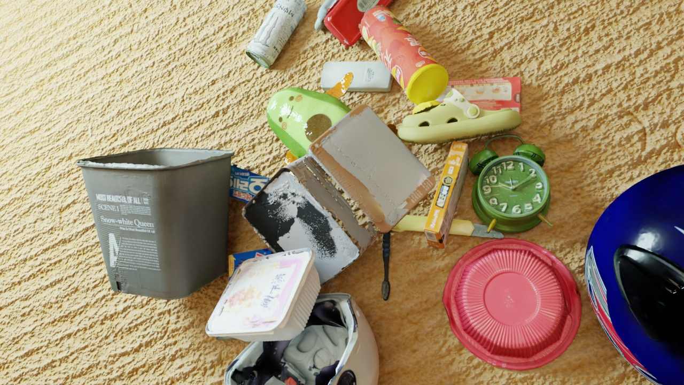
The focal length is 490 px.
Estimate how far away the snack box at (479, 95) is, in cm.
82.4
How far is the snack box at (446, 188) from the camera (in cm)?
75.7
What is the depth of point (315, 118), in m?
0.814
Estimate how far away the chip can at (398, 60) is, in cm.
83.3
